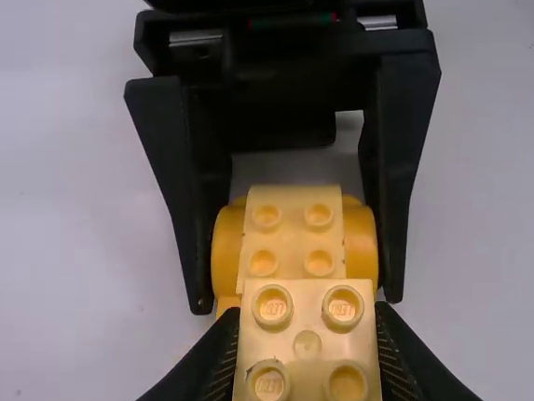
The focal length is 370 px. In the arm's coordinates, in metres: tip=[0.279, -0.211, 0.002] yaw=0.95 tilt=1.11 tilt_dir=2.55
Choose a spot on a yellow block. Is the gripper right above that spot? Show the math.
Yellow block: pixel (308, 376)
Where the gripper would land: (308, 324)
Error right in the image ≈ 0.000 m
Error up in the image ≈ -0.014 m
Image right, in the arm's axes = (cos(yaw), sin(yaw)) = (cos(0.95), sin(0.95)) = (0.582, 0.813)
Image up, in the arm's axes = (-sin(yaw), cos(yaw)) = (-0.813, 0.582)
Move = error right × image right + error up × image up = 0.000 × (0.582, 0.813) + (-0.014) × (-0.813, 0.582) = (0.011, -0.008) m
Target = tip + move = (0.279, -0.211) + (0.011, -0.008) = (0.290, -0.219) m
Length of the move = √(0.011² + (-0.008)²) = 0.014 m
Lined up (within 0.02 m)? 0.014 < 0.02, so yes
